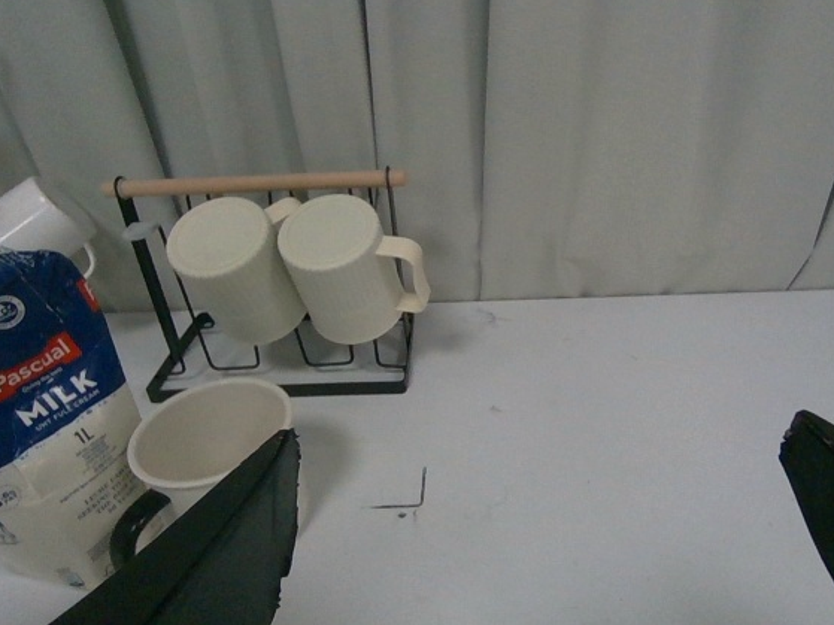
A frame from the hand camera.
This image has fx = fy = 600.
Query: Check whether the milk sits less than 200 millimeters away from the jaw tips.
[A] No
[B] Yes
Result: A
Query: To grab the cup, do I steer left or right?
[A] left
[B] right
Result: A
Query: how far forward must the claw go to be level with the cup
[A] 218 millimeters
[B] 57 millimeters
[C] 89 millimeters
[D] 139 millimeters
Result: A
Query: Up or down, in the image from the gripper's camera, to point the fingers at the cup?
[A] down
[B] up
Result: A
